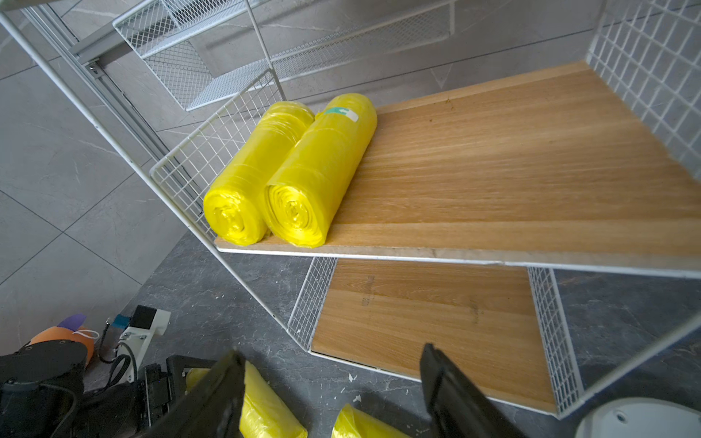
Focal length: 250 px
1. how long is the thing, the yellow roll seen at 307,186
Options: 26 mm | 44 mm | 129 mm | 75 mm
129 mm
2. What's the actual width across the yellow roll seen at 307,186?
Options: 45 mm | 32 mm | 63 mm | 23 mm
45 mm
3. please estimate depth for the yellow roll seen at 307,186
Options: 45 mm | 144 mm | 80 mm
144 mm
